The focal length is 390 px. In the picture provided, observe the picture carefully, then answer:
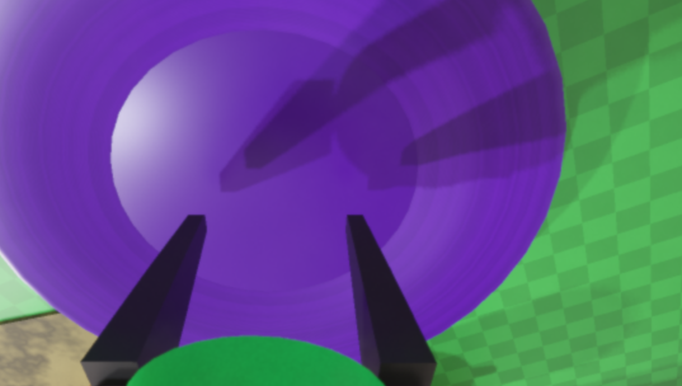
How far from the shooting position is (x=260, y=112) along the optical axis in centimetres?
15.9

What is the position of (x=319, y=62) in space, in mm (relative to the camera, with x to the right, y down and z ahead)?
(-10, -51, 150)

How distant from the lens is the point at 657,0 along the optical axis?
161mm

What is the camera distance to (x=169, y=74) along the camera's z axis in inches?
5.71

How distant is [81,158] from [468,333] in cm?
24.3

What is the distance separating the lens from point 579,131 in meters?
0.19

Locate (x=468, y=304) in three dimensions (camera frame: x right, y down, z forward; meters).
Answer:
(0.062, 0.055, 0.211)

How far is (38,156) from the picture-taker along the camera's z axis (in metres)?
0.15

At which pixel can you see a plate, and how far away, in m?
[254, 97], 0.155 m

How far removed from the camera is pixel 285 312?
0.22 meters

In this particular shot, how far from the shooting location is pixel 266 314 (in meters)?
0.22

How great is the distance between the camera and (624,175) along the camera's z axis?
0.682ft

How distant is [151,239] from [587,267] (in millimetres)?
239
